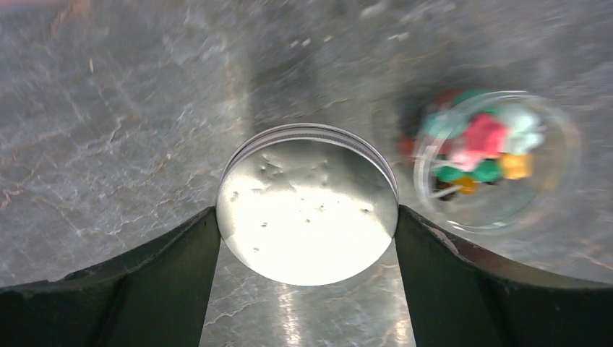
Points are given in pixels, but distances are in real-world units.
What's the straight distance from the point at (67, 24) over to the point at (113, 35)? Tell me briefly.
Approximately 1.0 in.

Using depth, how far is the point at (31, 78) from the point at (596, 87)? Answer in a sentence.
I get 14.7 in.

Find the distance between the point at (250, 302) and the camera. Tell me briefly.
About 10.6 in.

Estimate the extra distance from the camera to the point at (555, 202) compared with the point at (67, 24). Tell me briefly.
By about 2.2 in.

